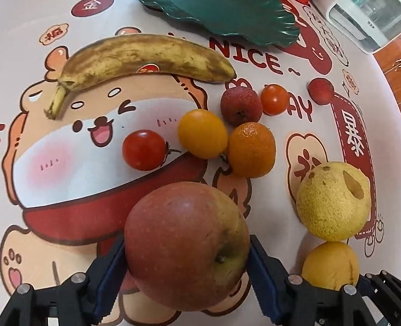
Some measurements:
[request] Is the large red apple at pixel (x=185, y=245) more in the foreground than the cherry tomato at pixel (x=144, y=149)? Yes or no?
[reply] yes
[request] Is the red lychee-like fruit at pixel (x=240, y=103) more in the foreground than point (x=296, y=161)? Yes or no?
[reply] yes
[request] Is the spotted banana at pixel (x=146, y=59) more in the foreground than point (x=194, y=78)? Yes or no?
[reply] yes
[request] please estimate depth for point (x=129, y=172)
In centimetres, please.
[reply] 13.5 cm
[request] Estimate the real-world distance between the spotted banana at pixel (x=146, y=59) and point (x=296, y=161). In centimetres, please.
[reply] 16.0 cm
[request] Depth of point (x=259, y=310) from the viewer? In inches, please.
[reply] 5.3 in
